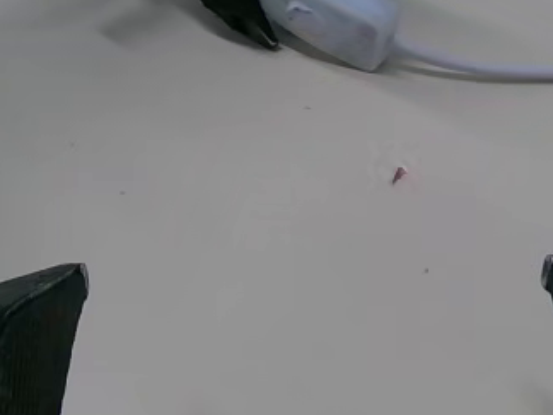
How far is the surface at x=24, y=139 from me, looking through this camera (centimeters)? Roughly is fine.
25 cm
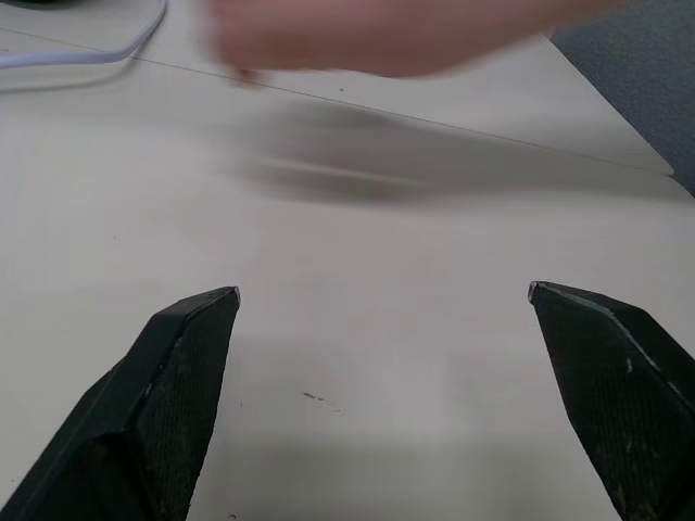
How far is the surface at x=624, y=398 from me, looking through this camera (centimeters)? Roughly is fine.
7 cm
